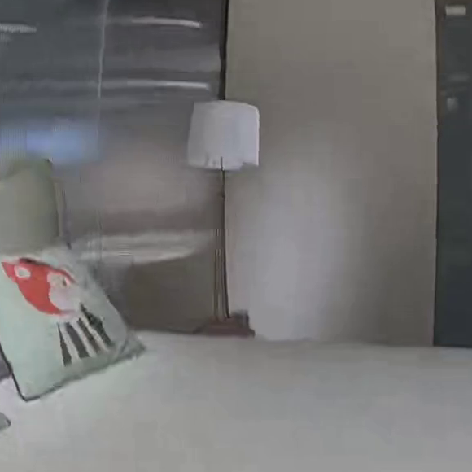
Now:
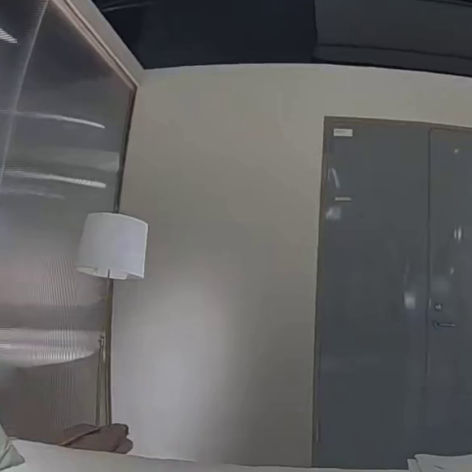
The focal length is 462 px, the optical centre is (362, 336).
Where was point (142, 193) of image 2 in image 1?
[249, 84]
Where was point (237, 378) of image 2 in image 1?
[357, 266]
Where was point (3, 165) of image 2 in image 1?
[101, 67]
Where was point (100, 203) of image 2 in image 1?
[205, 98]
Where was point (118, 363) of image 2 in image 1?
[234, 255]
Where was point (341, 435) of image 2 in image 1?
[466, 329]
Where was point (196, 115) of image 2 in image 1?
[297, 3]
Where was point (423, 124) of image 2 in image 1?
out of view
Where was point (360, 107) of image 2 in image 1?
out of view
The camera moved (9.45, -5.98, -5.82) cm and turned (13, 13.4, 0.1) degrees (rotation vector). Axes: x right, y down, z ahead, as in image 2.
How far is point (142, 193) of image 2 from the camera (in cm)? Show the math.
Same point in image 1: (249, 84)
Lens distortion: too large to triangulate
Depth by eye: about 279.4 cm
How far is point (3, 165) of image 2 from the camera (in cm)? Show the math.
Same point in image 1: (101, 67)
Lens distortion: too large to triangulate
Depth by eye: about 157.1 cm
